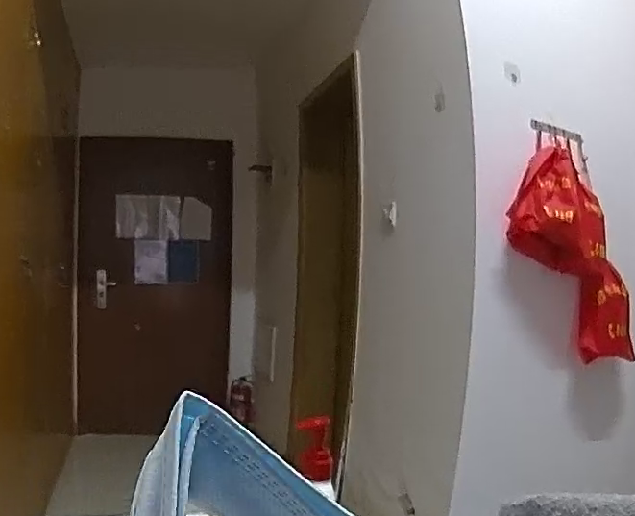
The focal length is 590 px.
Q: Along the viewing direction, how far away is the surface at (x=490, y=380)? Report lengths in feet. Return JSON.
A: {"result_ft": 5.1}
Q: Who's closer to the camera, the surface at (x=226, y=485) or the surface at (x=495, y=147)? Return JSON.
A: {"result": "surface at (x=226, y=485)"}
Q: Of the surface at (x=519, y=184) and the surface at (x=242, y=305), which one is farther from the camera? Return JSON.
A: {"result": "surface at (x=242, y=305)"}
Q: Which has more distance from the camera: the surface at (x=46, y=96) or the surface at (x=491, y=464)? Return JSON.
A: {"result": "surface at (x=46, y=96)"}
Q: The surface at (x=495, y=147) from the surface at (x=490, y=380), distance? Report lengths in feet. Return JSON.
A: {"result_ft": 2.0}
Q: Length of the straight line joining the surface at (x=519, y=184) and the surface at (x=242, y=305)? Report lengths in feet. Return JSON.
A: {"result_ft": 8.8}
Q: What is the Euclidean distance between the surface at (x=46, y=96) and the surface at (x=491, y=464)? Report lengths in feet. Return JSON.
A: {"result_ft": 7.3}
